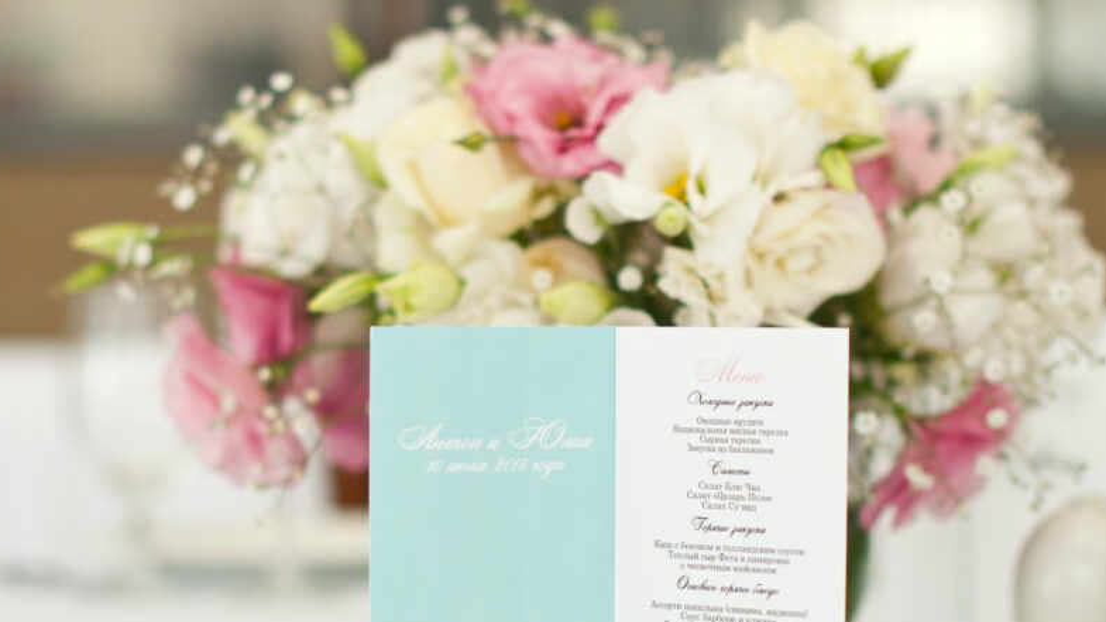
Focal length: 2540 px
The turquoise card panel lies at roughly 994 mm from the camera.
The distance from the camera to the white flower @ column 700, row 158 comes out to 1059 mm.
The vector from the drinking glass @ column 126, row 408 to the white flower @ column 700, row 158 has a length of 656 mm.
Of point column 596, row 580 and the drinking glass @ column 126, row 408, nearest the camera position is point column 596, row 580.
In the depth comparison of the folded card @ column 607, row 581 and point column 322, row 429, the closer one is the folded card @ column 607, row 581.
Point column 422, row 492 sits 991 mm from the camera.
